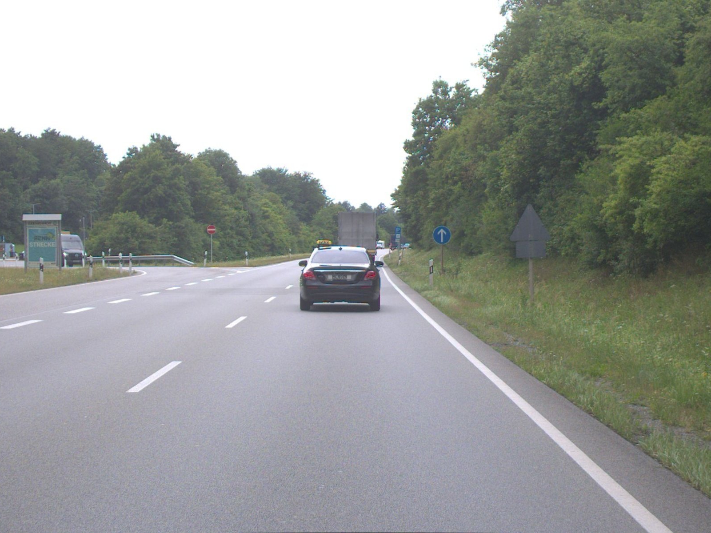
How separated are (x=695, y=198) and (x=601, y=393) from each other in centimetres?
1502

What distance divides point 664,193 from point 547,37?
3018 cm

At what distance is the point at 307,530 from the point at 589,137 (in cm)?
3899

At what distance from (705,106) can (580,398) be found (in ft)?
58.7

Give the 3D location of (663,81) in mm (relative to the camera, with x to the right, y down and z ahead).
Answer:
(8004, -4788, 39465)

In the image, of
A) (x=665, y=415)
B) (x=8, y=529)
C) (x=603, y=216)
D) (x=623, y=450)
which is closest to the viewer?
(x=8, y=529)

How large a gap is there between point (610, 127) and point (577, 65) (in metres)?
5.05

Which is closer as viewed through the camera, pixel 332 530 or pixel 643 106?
pixel 332 530

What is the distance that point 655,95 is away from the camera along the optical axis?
39.6m

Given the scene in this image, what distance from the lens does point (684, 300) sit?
2855cm

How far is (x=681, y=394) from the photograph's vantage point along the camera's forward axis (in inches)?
604

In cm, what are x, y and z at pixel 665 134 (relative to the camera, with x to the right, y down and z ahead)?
(727, -308, 3569)

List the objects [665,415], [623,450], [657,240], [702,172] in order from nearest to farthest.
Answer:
[623,450] → [665,415] → [702,172] → [657,240]

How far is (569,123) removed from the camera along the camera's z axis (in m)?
46.0

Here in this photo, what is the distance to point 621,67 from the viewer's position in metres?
44.3

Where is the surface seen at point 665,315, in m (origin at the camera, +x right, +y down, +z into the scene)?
(5.32, 0.83, 26.11)

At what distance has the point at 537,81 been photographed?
184ft

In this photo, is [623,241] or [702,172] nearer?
[702,172]

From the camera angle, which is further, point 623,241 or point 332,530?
point 623,241

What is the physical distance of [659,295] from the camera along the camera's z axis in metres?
31.0

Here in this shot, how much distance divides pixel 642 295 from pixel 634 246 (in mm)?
5761

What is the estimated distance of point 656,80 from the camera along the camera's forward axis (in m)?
39.4

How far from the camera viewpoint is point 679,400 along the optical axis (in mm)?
14917
